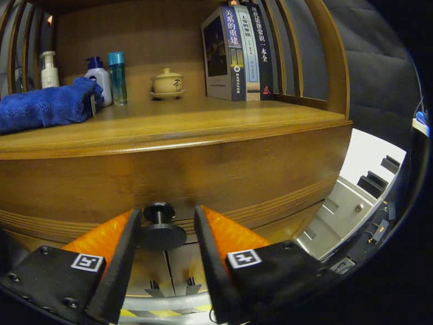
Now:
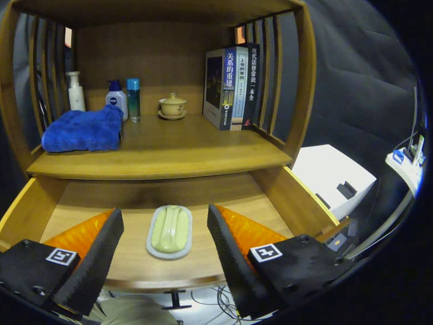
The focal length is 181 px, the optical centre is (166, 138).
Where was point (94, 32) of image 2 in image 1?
[76, 16]
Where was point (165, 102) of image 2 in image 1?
[157, 76]
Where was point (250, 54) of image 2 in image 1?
[251, 12]
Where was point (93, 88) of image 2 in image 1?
[73, 73]
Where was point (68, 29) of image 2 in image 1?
[47, 14]
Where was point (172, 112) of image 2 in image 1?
[166, 88]
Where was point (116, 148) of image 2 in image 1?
[81, 120]
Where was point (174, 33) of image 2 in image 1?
[162, 10]
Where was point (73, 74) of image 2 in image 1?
[47, 54]
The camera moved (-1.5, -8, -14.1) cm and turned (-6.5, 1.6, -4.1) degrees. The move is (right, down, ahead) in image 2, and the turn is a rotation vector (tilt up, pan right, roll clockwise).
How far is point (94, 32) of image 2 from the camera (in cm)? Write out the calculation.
In image 1: (76, 16)
Lens distortion: too large to triangulate
Depth by eye ≈ 44.1 cm
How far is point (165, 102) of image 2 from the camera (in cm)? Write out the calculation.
In image 1: (157, 76)
Lens distortion: too large to triangulate
Depth by eye ≈ 49.9 cm
